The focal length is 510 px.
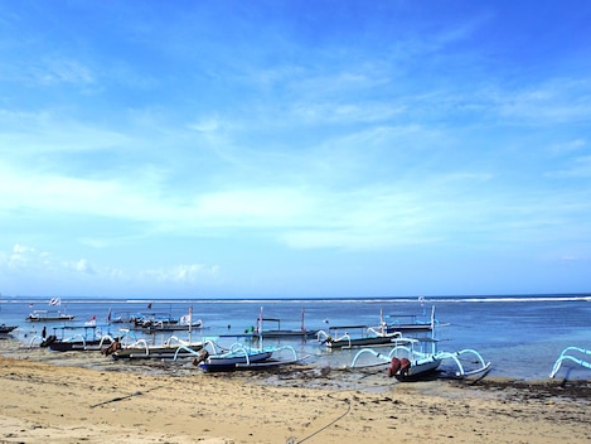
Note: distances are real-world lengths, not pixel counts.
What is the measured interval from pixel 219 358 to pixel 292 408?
32.8ft

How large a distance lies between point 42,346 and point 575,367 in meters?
30.7

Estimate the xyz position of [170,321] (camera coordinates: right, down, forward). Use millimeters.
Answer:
(-13170, 10542, 55095)

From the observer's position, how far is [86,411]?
1170cm

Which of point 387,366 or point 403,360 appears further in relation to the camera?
point 387,366

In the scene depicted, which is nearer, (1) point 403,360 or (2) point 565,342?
(1) point 403,360

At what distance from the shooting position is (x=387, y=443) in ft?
31.4

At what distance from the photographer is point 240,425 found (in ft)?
35.7

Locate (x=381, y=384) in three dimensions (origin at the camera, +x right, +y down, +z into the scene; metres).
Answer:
(3.16, 5.96, 18.57)

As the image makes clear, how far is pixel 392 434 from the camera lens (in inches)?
406

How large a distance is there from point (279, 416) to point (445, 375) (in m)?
10.4

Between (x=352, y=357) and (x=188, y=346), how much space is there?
888cm

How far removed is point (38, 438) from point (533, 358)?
863 inches

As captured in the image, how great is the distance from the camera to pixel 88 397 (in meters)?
13.6

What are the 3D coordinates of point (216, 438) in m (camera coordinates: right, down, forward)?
(-1.45, 3.99, 9.50)

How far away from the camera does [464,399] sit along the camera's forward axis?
15194 millimetres

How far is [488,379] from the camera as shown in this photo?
18.7m

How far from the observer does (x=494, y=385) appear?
1744cm

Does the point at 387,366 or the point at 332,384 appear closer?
the point at 332,384

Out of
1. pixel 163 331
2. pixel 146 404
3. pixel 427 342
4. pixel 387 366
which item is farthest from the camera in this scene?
pixel 163 331

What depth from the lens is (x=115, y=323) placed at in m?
63.5

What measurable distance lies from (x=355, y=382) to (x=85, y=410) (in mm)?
10197

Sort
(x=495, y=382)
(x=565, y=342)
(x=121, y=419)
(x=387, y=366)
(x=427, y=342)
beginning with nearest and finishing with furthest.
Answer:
(x=121, y=419), (x=495, y=382), (x=387, y=366), (x=565, y=342), (x=427, y=342)
